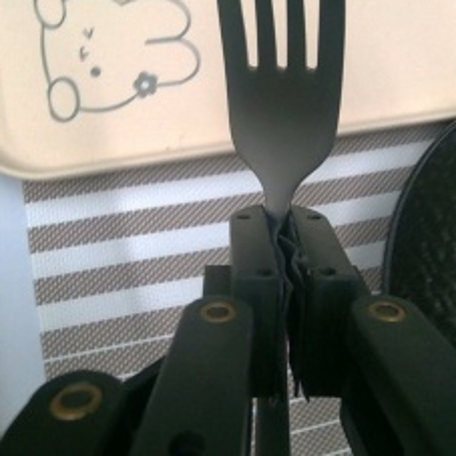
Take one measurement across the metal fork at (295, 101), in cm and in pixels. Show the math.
Actual size ≈ 2.4 cm
Edge pixels: (230, 101), (338, 101)
Size in the image = 338 - 230 = 108 px
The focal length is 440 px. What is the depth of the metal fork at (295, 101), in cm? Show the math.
Distance from the camera = focal length * actual size / size in the image = 440 * 2.4 / 108 = 9.8 cm
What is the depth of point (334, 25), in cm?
9.7
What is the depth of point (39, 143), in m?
0.194
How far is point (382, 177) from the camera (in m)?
0.216
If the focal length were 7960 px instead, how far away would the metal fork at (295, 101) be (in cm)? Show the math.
Distance from the camera = focal length * actual size / size in the image = 7960 * 2.4 / 108 = 176.9 cm
